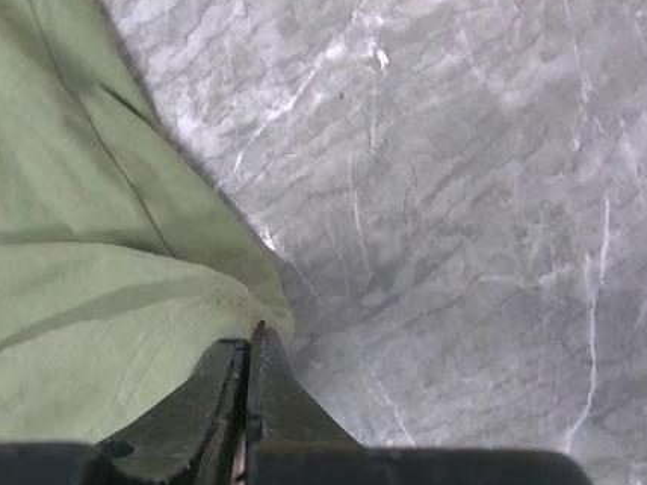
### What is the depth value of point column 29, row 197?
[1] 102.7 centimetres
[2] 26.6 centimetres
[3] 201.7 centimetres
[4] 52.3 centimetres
2

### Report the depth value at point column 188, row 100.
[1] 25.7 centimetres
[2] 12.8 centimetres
1

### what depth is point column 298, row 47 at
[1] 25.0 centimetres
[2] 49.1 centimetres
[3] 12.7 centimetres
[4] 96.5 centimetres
1

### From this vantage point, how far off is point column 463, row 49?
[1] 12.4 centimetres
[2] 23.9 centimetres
2

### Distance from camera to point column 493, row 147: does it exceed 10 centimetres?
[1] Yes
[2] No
1

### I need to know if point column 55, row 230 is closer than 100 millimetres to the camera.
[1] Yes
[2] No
2

